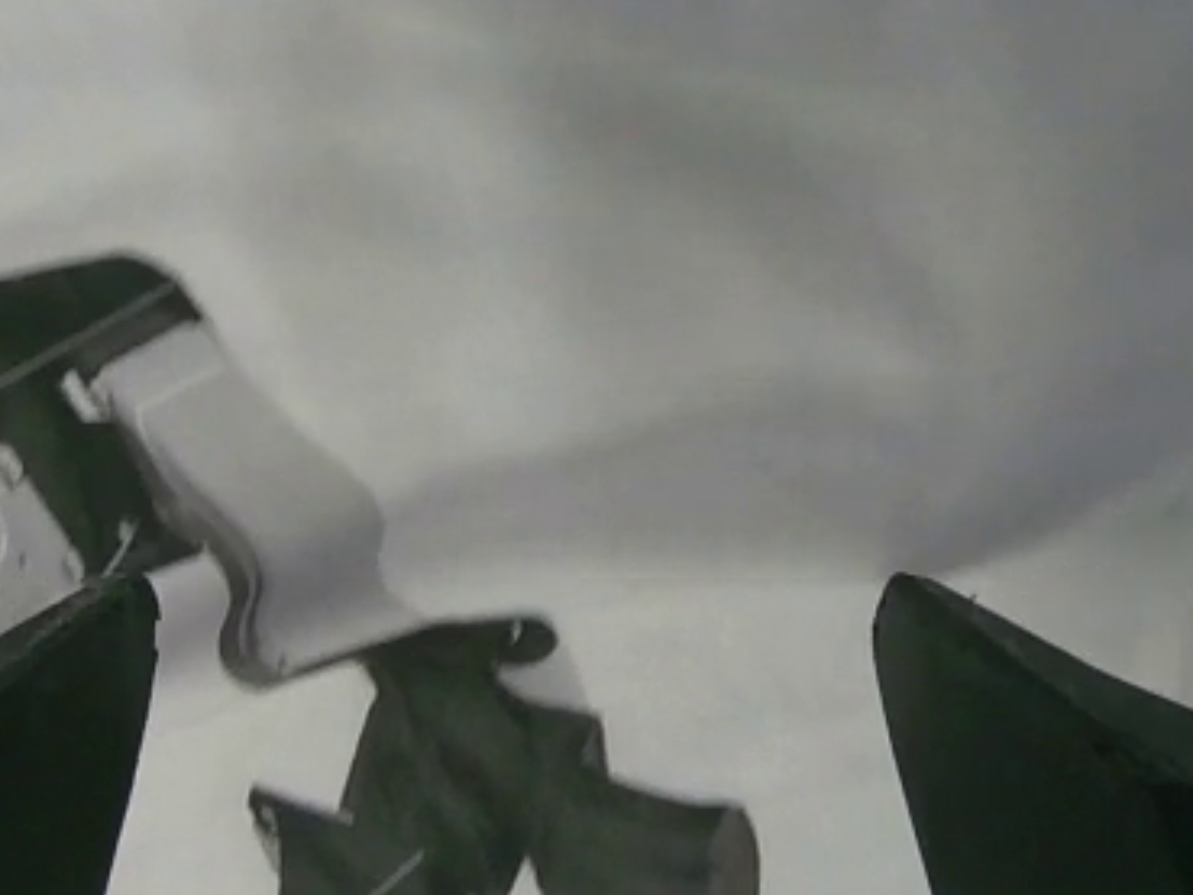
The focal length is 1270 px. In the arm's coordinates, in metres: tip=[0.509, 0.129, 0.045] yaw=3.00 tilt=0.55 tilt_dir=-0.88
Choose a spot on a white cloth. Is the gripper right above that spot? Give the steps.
White cloth: pixel (790, 124)
Where the gripper would land: (614, 467)
Offset right in the picture ≈ 0.020 m
Offset up in the picture ≈ 0.050 m
Picture right, in the arm's axes = (cos(yaw), sin(yaw)) = (cos(3.00), sin(3.00)) = (-0.990, 0.141)
Picture up, in the arm's axes = (-sin(yaw), cos(yaw)) = (-0.141, -0.990)
Move = offset right × picture right + offset up × picture up = 0.020 × (-0.990, 0.141) + 0.050 × (-0.141, -0.990) = (-0.027, -0.047) m
Target = tip + move = (0.509, 0.129) + (-0.027, -0.047) = (0.482, 0.082) m
Distance to move = √((-0.027)² + (-0.047)²) = 0.054 m
Lined up (within 0.02 m)? 0.054 ≥ 0.02, so no
